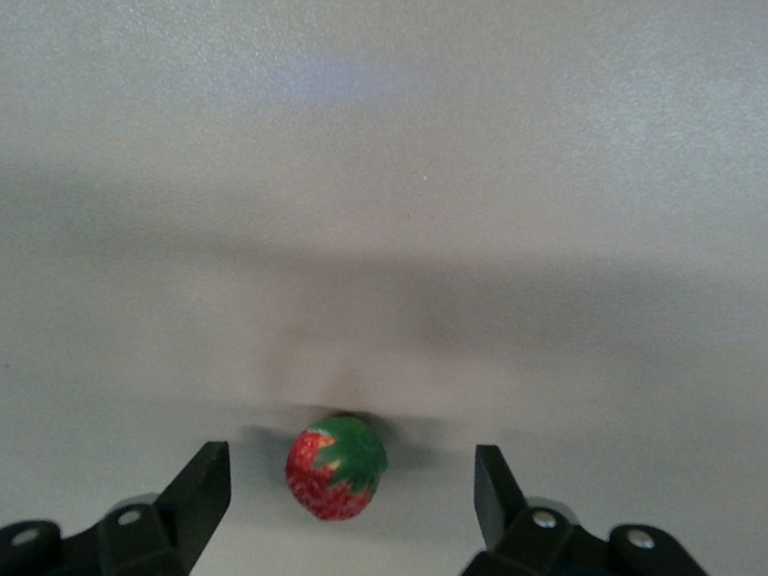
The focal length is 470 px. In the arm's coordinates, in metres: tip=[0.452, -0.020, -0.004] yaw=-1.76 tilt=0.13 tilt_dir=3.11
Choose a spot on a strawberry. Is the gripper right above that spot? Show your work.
Strawberry: at (337, 459)
Spot straight below the gripper: (356, 458)
Offset right in the picture ≈ -0.004 m
Offset up in the picture ≈ 0.012 m
Picture right, in the arm's axes = (cos(yaw), sin(yaw)) = (cos(-1.76), sin(-1.76)) = (-0.188, -0.982)
Picture up, in the arm's axes = (-sin(yaw), cos(yaw)) = (0.982, -0.188)
Move = offset right * picture right + offset up * picture up = -0.004 * (-0.188, -0.982) + 0.012 * (0.982, -0.188) = (0.013, 0.002) m
Target = tip + move = (0.452, -0.020) + (0.013, 0.002) = (0.465, -0.018) m
Length of the move = sqrt(0.013^2 + 0.002^2) = 0.013 m
Lined up (within 0.02 m)? 0.013 < 0.02, so yes
